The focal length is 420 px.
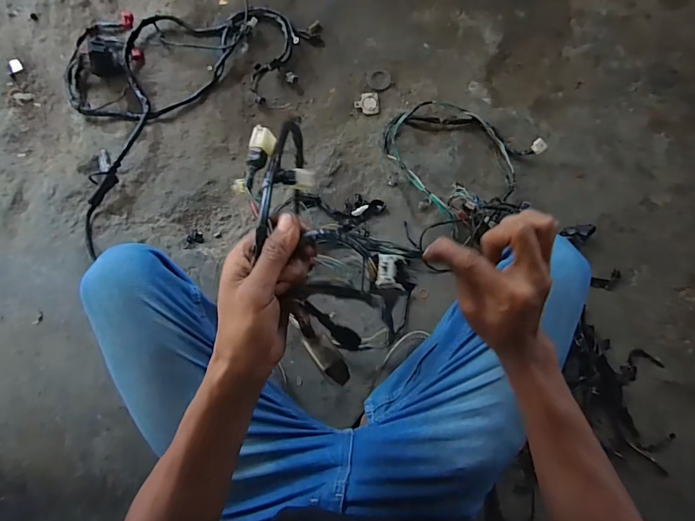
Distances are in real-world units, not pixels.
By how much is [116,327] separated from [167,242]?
0.42 meters

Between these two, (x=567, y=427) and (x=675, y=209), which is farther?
(x=675, y=209)

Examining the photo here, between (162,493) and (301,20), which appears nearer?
(162,493)

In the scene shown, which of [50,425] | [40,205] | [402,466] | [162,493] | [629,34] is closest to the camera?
[162,493]

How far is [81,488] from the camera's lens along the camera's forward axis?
77.9cm

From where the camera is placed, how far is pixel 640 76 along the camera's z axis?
0.94 meters

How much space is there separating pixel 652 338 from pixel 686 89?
57.0 cm

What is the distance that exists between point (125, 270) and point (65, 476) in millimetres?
575

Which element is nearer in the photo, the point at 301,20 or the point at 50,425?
the point at 50,425

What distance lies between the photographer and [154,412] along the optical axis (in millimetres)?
503

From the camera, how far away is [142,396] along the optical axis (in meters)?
0.50

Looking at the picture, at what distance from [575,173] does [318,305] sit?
2.027ft

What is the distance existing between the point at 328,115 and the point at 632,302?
0.75m

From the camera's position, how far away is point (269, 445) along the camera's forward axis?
53.5 centimetres

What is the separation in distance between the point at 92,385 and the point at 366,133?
2.477ft

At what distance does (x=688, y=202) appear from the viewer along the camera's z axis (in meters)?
0.89

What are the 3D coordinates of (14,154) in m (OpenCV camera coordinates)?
(-0.728, -0.232, 0.909)

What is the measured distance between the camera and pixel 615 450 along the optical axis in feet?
2.52

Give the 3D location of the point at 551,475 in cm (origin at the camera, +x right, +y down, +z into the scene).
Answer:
(20.1, 21.2, 41.0)

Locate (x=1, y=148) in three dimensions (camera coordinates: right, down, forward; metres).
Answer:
(-0.757, -0.244, 0.909)

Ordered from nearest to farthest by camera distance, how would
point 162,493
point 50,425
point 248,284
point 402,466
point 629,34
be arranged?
point 248,284 → point 162,493 → point 402,466 → point 50,425 → point 629,34

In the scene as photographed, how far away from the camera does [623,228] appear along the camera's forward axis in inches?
34.13

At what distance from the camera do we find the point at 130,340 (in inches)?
19.05
